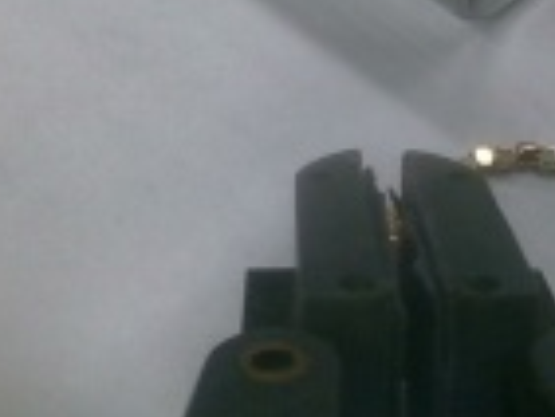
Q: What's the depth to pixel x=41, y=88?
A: 13.0 cm or so.
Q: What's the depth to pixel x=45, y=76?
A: 13.1 cm or so.
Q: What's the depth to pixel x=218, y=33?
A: 13.3 cm or so.
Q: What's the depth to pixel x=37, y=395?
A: 10.9 cm or so.
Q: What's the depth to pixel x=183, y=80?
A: 12.9 cm or so.
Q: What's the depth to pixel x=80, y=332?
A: 11.3 cm or so.
